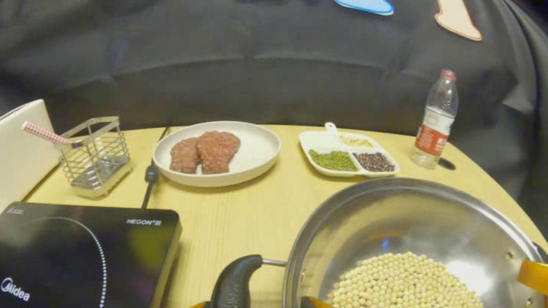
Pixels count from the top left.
Work out whether the spot at x=76, y=248 or the spot at x=432, y=211 is the more distant one.
It would be the spot at x=432, y=211.
Guess how far the spot at x=333, y=107 is from the lens.
23.3 inches.
How far is the spot at x=354, y=81 located from the spot at x=108, y=186?
Just about 22.9 inches.
